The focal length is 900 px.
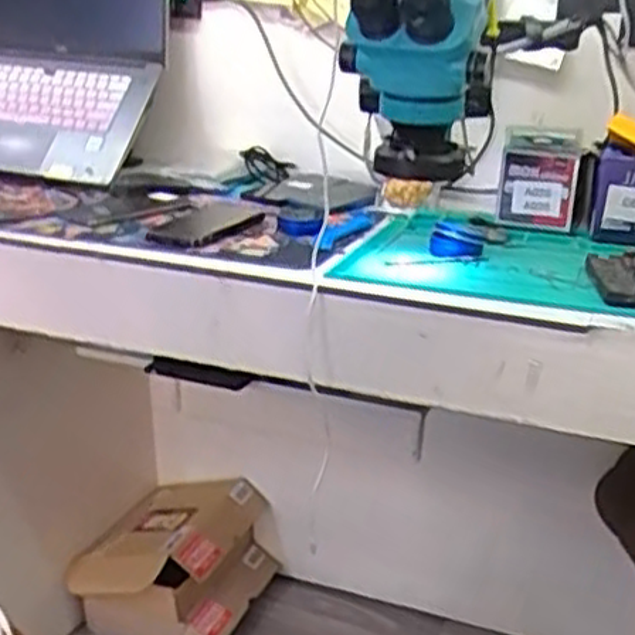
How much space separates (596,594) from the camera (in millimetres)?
1367

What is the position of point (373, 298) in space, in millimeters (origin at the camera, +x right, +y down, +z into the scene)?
(56, -19, 908)

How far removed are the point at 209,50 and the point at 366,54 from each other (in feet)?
1.600

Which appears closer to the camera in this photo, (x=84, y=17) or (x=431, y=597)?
(x=84, y=17)

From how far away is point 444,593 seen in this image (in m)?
1.549

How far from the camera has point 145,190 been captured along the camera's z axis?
118.4 centimetres

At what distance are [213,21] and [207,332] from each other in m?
0.468

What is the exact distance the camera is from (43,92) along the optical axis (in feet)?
4.174

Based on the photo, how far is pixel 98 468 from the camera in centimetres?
171.8

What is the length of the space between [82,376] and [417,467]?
649 millimetres

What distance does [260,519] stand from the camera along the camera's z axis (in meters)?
1.645

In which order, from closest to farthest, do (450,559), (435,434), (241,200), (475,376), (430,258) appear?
(475,376) → (430,258) → (241,200) → (435,434) → (450,559)

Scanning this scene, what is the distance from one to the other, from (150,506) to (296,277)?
0.832 m

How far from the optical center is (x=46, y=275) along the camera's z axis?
1.059 meters

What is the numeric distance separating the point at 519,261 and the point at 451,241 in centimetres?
8.0

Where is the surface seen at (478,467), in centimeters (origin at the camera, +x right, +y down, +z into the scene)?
(24.6, 22.9, 135.7)

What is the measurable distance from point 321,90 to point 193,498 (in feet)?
2.619

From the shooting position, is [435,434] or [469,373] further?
[435,434]

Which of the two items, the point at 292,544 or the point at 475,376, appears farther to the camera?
the point at 292,544

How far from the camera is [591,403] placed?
0.852 metres

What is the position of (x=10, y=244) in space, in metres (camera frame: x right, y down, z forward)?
(-0.349, -0.081, 1.062)

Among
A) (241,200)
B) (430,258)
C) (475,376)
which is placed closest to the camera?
(475,376)

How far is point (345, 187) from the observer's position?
1263 mm
